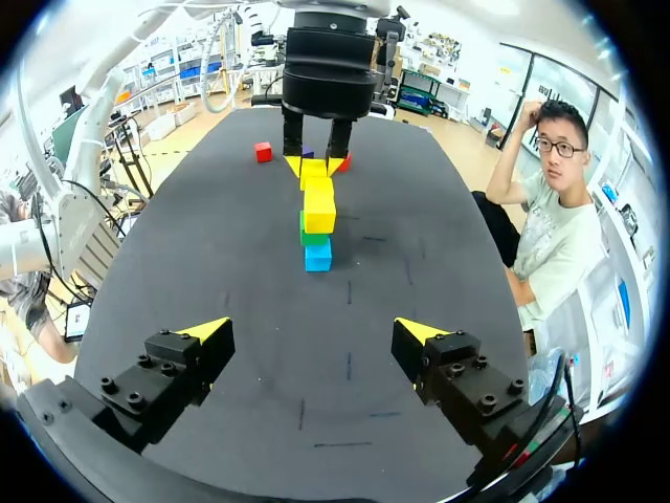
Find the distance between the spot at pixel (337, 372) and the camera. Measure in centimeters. 20.1 cm
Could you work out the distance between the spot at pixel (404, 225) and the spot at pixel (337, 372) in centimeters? 23.8 cm
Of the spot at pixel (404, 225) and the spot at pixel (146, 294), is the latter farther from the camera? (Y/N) N
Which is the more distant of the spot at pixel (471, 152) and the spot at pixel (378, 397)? the spot at pixel (471, 152)
